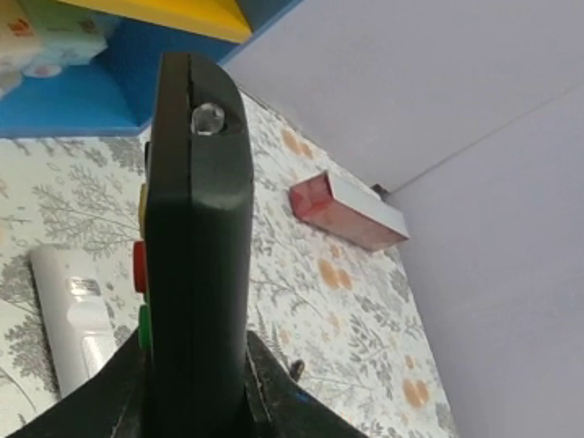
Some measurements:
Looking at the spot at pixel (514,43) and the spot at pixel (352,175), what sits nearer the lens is the spot at pixel (514,43).
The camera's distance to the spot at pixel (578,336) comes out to 0.86 m.
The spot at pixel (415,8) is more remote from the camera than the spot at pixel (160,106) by 0.73 m.
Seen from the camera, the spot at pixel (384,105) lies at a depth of 0.95 m.
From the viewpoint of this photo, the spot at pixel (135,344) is 0.12 m away.
